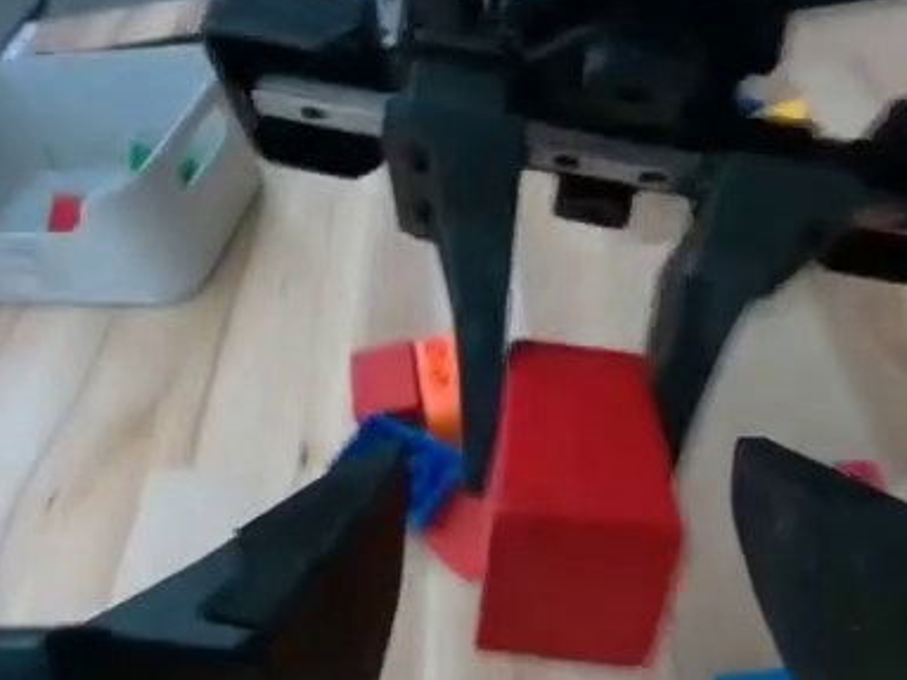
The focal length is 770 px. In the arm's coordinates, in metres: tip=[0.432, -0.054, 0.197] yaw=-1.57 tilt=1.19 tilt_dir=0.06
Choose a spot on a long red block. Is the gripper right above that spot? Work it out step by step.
Long red block: at (581, 562)
Going straight down, the gripper lands at: (572, 504)
Offset right in the picture ≈ 0.000 m
Offset up in the picture ≈ -0.006 m
Picture right, in the arm's axes = (cos(yaw), sin(yaw)) = (cos(-1.57), sin(-1.57)) = (0.001, -1.000)
Picture up, in the arm's axes = (-sin(yaw), cos(yaw)) = (1.000, 0.001)
Move = offset right · picture right + offset up · picture up = 0.000 · (0.001, -1.000) + (-0.006) · (1.000, 0.001) = (-0.006, 0.000) m
Goal = tip + move = (0.432, -0.054) + (-0.006, 0.000) = (0.426, -0.054) m
Length of the move = √((-0.006)² + 0.000²) = 0.006 m
Lined up (within 0.02 m)? 0.006 < 0.02, so yes
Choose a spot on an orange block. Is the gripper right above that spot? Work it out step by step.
Orange block: at (434, 349)
Going straight down, the gripper lands at: (572, 504)
Offset right in the picture ≈ -0.061 m
Offset up in the picture ≈ 0.186 m
Picture right, in the arm's axes = (cos(yaw), sin(yaw)) = (cos(-1.57), sin(-1.57)) = (0.001, -1.000)
Picture up, in the arm's axes = (-sin(yaw), cos(yaw)) = (1.000, 0.001)
Move = offset right · picture right + offset up · picture up = -0.061 · (0.001, -1.000) + 0.186 · (1.000, 0.001) = (0.186, 0.061) m
Goal = tip + move = (0.432, -0.054) + (0.186, 0.061) = (0.618, 0.007) m
Length of the move = √(0.186² + 0.061²) = 0.196 m
Lined up (within 0.02 m)? 0.196 ≥ 0.02, so no
